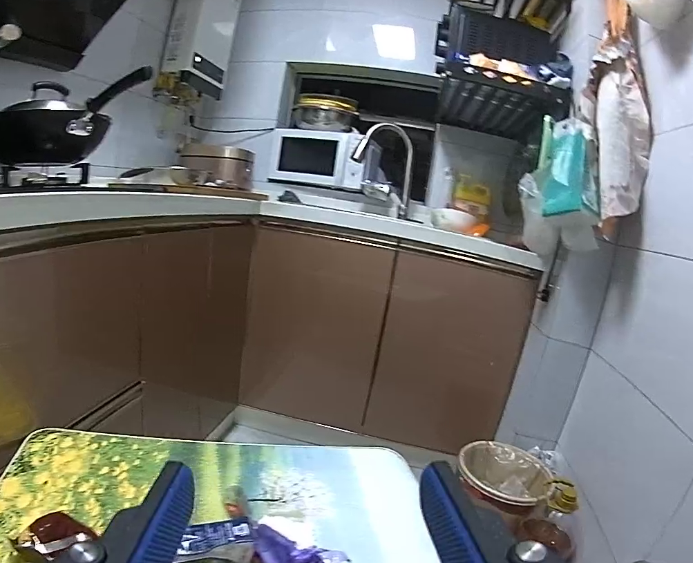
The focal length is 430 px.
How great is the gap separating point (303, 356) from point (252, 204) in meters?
0.51

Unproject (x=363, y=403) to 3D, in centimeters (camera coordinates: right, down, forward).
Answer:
(6.0, 39.9, 135.7)

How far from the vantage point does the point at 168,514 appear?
82 mm

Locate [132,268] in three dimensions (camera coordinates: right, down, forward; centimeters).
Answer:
(-38.9, -3.5, 71.1)

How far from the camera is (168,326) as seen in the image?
34.72 inches

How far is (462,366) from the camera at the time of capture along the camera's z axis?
1290 mm

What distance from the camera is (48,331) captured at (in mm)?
510

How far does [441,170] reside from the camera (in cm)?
174.5

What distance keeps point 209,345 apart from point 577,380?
3.439ft

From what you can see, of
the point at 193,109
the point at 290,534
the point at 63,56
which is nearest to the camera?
the point at 290,534

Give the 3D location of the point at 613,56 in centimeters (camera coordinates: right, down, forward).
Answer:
(69.6, -61.7, 82.8)

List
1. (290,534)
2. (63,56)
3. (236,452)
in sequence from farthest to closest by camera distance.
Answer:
(63,56), (236,452), (290,534)

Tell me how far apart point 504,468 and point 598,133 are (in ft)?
2.97

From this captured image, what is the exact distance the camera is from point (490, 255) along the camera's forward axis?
1221 mm

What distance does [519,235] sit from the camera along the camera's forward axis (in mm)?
1590

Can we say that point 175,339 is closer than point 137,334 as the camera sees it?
No

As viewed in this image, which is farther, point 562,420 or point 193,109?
point 193,109

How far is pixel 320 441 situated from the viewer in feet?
4.60

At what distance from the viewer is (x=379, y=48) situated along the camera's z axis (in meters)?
1.73

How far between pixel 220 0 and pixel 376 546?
6.395ft

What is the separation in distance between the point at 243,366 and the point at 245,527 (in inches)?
42.71

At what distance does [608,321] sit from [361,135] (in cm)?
121.9

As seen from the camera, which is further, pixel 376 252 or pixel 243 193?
pixel 376 252
